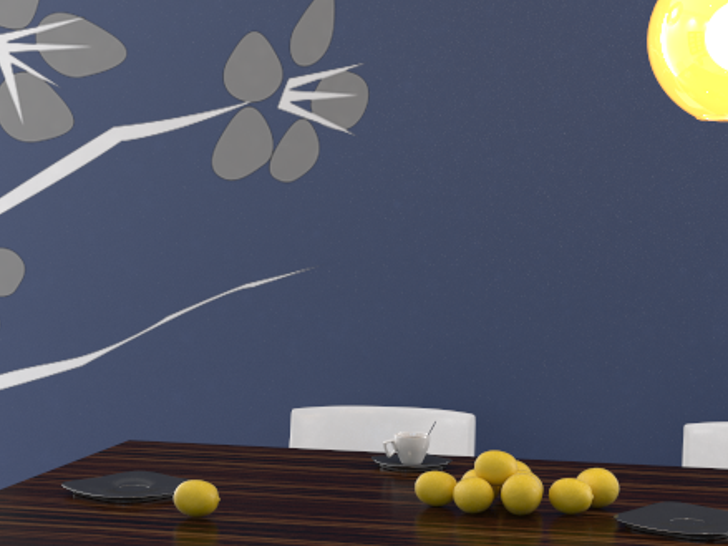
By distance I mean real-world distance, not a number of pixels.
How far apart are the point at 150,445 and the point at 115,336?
1.17 m

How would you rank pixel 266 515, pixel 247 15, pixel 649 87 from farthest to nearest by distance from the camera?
pixel 247 15
pixel 649 87
pixel 266 515

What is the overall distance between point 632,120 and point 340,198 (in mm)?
899

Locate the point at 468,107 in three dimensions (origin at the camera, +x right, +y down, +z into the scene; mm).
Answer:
(309, -490, 4332)

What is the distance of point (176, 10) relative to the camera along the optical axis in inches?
179

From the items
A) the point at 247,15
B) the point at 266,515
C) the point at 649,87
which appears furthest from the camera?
the point at 247,15

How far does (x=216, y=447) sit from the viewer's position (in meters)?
3.50

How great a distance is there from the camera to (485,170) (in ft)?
14.2

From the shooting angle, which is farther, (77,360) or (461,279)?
(77,360)

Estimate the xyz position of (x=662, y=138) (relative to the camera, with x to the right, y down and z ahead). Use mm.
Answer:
(860, -387, 4200)

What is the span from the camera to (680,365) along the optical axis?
4.21 m

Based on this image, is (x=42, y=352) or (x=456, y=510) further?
(x=42, y=352)

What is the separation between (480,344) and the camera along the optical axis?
4.35 meters

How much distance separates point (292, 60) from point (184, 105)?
37 centimetres

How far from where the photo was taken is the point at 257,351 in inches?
178

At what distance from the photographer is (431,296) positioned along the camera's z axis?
14.4 feet

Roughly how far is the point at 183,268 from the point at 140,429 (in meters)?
0.52

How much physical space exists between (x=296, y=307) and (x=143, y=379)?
546 millimetres

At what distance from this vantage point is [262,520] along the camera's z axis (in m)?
2.69

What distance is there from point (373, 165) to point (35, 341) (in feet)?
4.03

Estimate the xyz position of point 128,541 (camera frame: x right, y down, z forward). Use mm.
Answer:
(-398, 455, 2514)

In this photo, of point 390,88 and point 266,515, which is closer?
point 266,515

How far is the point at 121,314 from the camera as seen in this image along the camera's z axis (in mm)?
4621
